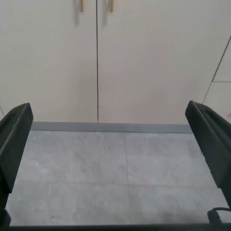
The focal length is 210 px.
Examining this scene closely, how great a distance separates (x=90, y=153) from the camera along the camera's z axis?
896mm

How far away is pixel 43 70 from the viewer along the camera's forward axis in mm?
712

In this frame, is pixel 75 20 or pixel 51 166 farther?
pixel 51 166

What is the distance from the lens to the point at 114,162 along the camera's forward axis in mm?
867

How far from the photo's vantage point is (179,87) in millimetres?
784

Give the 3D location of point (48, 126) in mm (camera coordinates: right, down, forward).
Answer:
(-319, 51, 962)

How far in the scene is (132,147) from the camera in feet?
3.067

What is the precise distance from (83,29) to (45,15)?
0.379 ft

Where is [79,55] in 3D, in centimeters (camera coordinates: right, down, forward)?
(-12.1, -19.7, 68.0)

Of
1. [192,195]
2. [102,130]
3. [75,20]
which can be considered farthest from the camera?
[102,130]

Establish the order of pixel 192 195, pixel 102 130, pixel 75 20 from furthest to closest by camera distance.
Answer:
pixel 102 130
pixel 192 195
pixel 75 20

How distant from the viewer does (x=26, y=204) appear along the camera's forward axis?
696 millimetres

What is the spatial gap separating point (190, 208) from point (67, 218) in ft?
1.405

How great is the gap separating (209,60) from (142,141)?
0.435 m

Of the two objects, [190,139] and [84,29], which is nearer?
[84,29]

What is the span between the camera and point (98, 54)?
681 millimetres

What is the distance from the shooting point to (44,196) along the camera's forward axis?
728 millimetres

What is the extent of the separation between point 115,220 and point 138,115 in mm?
407

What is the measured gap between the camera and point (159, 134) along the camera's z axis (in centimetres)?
101.2

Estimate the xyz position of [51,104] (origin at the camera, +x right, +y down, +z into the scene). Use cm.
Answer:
(-26.0, -4.3, 82.5)

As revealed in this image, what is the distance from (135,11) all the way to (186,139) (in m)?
0.624

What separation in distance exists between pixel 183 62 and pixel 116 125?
408 mm

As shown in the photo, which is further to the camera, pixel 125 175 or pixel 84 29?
pixel 125 175
